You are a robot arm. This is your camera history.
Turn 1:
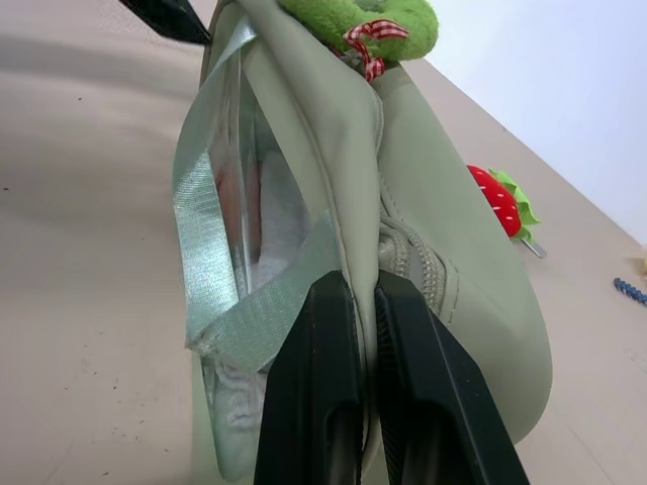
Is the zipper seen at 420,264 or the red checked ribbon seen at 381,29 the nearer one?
For the zipper seen at 420,264 versus the red checked ribbon seen at 381,29, closer to the camera is the zipper.
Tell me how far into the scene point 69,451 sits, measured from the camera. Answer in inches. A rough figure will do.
Point 69,451 lies at roughly 6 inches from the camera.
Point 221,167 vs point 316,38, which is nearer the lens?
Between point 221,167 and point 316,38, the one that comes first in depth is point 316,38.
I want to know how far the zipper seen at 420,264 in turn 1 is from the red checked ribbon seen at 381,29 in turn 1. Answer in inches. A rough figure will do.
Taking depth into account, the zipper seen at 420,264 in turn 1 and the red checked ribbon seen at 381,29 in turn 1 are 4 inches apart.
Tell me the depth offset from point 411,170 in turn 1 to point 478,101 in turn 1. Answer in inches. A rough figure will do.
The offset in depth of point 478,101 in turn 1 relative to point 411,170 in turn 1 is 23 inches.
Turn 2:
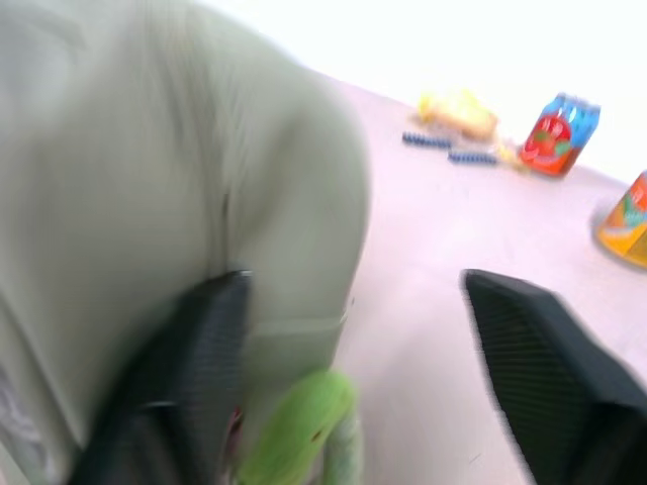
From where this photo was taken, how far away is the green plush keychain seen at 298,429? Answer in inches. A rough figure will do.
The green plush keychain seen at 298,429 sits 4 inches from the camera.
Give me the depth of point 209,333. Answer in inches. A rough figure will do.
Looking through the camera, point 209,333 is about 3 inches away.
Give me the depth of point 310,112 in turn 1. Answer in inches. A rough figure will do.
Point 310,112 in turn 1 appears at a camera distance of 5 inches.
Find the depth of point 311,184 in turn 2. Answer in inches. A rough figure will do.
Along the camera's viewing axis, point 311,184 in turn 2 is 4 inches out.
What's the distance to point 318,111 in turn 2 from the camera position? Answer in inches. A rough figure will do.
Relative to the camera, point 318,111 in turn 2 sits at a depth of 4 inches.
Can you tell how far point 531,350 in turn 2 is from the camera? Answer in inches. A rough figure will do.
Point 531,350 in turn 2 lies at roughly 3 inches from the camera.
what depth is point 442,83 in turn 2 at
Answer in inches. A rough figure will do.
The photo places point 442,83 in turn 2 at a depth of 22 inches.
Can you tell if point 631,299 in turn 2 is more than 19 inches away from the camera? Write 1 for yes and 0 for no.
0
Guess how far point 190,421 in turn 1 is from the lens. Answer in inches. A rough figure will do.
The distance from the camera to point 190,421 in turn 1 comes out to 7 inches.
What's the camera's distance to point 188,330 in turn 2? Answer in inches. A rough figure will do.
The depth of point 188,330 in turn 2 is 3 inches.
